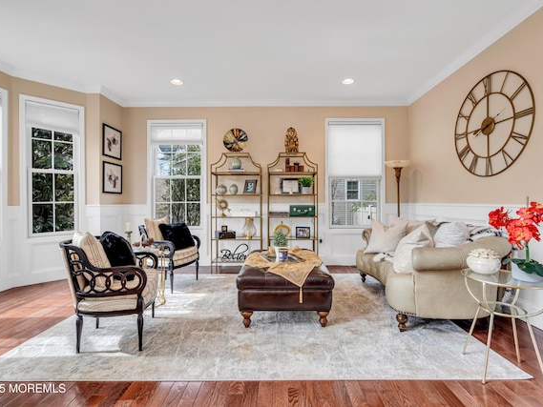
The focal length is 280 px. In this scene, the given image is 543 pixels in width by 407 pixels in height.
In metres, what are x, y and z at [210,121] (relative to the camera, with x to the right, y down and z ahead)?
(-1.08, -1.45, 5.01)

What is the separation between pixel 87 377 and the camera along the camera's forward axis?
1.91 m

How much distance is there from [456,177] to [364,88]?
6.30ft

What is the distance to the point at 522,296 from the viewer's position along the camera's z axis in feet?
8.84

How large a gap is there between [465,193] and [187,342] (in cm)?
357

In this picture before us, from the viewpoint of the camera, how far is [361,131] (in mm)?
4998

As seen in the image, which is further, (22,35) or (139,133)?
(139,133)

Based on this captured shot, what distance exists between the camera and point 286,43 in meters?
3.14

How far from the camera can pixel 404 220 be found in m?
3.74

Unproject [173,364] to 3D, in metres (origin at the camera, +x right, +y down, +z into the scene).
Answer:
(-0.71, 1.16, 2.05)

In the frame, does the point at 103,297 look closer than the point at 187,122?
Yes

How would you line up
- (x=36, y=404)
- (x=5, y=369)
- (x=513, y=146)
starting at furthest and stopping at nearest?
(x=513, y=146) → (x=5, y=369) → (x=36, y=404)

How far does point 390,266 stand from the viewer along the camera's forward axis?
118 inches

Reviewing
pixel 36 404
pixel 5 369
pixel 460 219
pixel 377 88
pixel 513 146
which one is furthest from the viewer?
pixel 377 88

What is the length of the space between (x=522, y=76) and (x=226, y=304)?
3.78m

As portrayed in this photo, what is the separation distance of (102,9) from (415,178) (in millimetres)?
4719

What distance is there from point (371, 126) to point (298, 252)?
114 inches

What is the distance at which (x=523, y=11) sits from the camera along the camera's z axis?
259 centimetres

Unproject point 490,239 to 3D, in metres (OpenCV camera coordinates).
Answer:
(1.96, 0.32, 2.48)

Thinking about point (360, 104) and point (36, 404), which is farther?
point (360, 104)

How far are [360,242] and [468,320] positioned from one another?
2.34 meters

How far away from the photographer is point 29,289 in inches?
149

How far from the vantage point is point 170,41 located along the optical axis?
315cm
